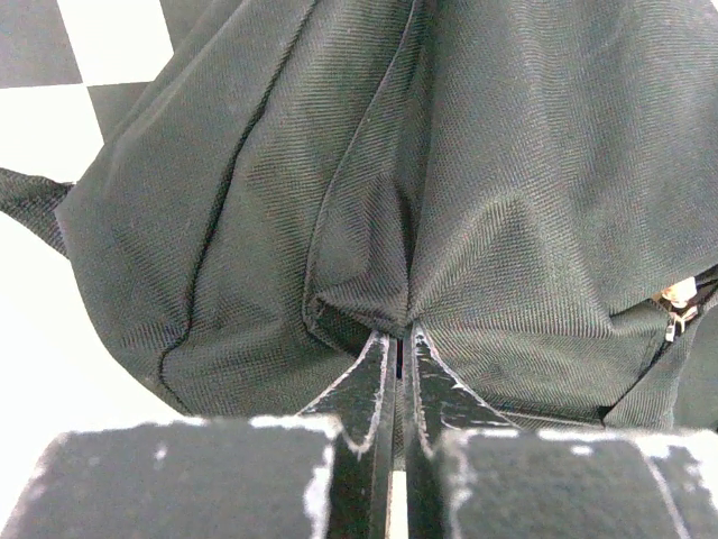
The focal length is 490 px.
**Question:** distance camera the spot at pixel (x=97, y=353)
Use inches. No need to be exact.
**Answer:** 9

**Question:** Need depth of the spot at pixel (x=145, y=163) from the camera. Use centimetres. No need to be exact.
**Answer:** 15

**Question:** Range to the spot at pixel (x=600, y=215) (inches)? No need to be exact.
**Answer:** 6

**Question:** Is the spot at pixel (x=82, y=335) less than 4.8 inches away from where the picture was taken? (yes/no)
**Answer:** no

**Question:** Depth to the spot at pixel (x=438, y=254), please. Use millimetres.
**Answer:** 130

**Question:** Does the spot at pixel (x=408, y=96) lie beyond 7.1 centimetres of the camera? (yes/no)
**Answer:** yes

